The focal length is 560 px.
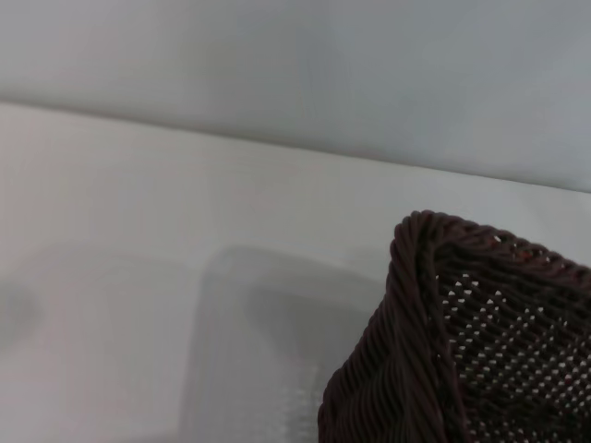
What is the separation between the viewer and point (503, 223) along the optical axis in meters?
0.487

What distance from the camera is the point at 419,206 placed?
18.67 inches

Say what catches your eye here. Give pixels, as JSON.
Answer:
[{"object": "basket", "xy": [479, 341]}]
